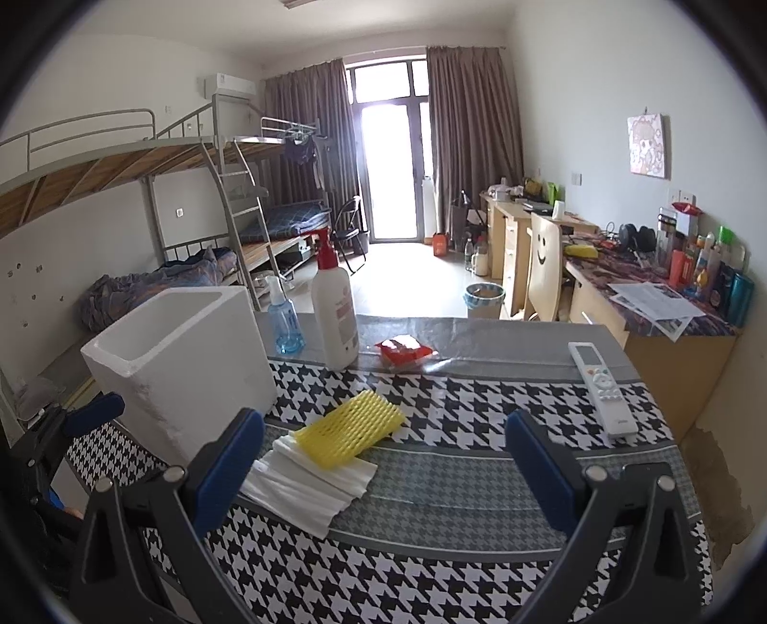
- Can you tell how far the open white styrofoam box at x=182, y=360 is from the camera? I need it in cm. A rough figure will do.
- ~22 centimeters.
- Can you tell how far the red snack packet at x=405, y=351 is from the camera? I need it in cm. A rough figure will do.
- ~40 centimeters.
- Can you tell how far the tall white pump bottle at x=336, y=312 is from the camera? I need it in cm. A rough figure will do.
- ~38 centimeters.
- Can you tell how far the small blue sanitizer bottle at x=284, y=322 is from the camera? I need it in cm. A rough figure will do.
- ~45 centimeters.
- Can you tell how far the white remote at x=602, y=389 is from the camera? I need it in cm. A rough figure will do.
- ~30 centimeters.
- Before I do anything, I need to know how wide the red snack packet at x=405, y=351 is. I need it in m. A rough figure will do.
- ~0.06 meters.
